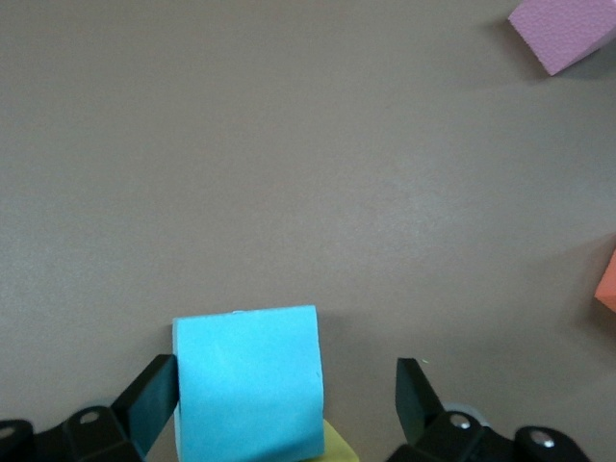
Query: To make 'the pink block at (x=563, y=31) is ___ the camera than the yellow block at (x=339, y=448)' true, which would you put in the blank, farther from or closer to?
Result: Farther from.
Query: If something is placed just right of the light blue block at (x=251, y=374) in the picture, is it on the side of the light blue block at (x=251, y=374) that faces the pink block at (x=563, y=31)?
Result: Yes.
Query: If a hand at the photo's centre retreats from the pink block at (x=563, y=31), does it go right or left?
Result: Left.
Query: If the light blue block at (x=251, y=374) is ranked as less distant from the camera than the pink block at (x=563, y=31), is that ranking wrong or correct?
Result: Correct.
